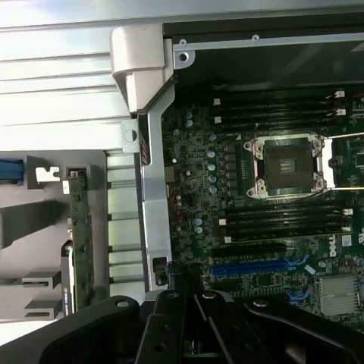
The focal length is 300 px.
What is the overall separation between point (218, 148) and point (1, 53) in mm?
289

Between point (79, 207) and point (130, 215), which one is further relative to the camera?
point (130, 215)

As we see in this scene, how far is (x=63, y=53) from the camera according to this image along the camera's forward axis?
35.9 centimetres

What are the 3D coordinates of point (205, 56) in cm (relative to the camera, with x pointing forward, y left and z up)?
(21.7, -1.7, 9.1)

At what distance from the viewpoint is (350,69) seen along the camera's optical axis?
304mm

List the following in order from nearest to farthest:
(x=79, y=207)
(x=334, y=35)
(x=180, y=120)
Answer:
1. (x=334, y=35)
2. (x=79, y=207)
3. (x=180, y=120)

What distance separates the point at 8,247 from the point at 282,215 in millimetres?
334

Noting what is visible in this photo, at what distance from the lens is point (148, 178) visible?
21.5cm

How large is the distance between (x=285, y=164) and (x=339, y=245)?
0.392 feet

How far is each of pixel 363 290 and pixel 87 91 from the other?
1.364 ft

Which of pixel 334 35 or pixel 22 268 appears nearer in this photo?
pixel 334 35

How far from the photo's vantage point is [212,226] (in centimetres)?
35.4

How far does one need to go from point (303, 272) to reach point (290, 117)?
187mm

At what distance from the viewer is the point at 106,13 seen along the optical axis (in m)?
0.360

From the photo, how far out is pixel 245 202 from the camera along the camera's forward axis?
0.356m

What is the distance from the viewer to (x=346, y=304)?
1.193ft

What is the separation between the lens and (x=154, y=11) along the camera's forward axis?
1.191 feet

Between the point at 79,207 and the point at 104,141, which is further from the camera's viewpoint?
the point at 104,141

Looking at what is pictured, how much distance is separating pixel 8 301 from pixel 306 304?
36.4cm

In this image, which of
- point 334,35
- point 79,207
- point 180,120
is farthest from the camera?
point 180,120

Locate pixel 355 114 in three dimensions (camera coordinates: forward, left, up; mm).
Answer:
(364, -207, 81)

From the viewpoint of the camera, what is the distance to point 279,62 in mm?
257

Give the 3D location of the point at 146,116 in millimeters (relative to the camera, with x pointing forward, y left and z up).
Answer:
(216, 26, 47)
